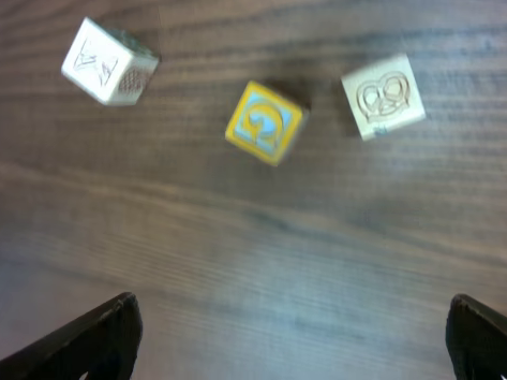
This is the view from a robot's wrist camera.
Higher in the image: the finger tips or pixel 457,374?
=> the finger tips
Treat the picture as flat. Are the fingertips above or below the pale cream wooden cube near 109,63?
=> below
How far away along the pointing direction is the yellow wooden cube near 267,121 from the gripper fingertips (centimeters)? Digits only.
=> 9.2
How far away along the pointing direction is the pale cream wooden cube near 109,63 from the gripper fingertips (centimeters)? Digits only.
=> 11.0
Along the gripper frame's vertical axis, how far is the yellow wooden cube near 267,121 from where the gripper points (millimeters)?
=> up 30
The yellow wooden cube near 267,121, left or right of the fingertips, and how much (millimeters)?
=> left 12
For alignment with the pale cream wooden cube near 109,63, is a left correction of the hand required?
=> yes
